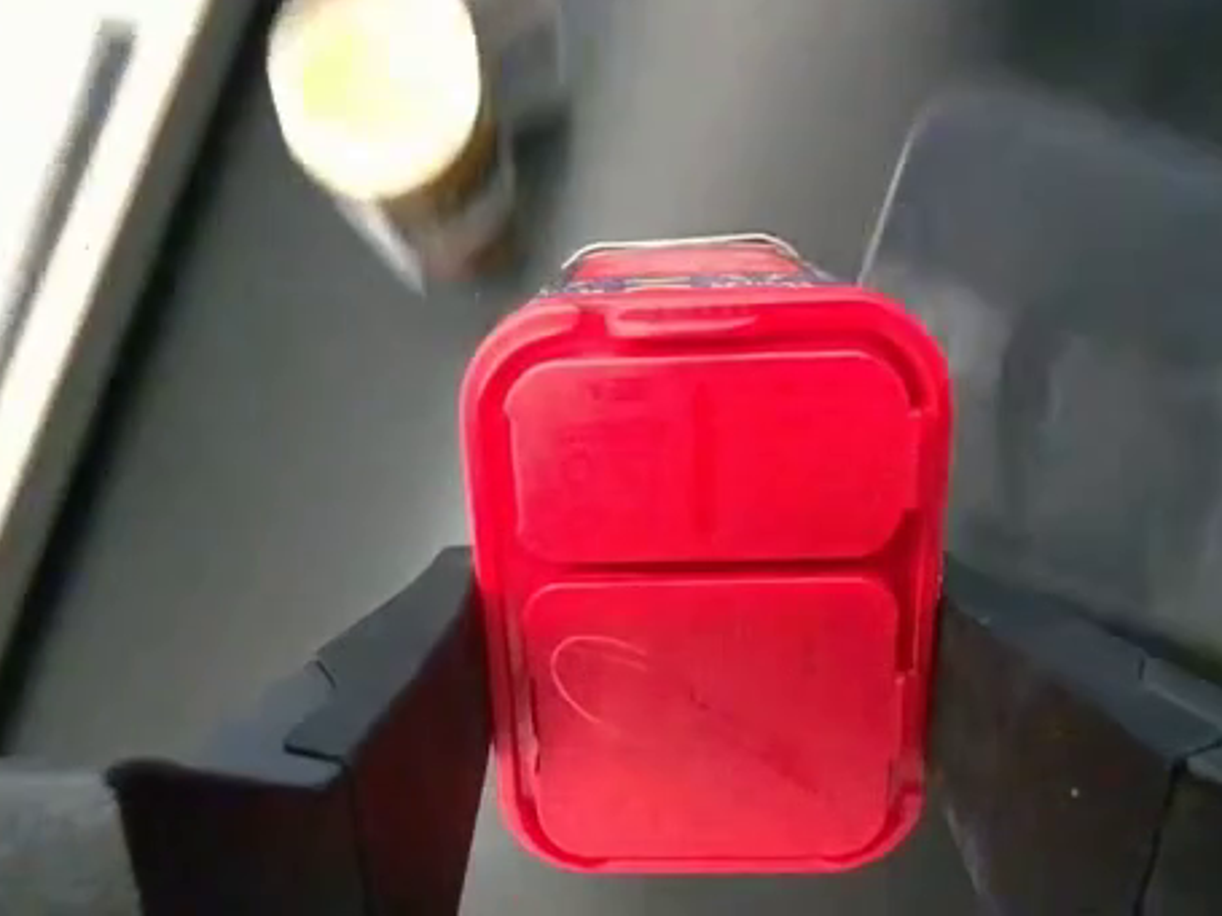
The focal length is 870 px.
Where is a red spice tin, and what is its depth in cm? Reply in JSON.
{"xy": [705, 608], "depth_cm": 8.6}
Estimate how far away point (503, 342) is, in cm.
8.2
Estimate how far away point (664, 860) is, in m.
0.096
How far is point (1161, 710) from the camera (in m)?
0.064
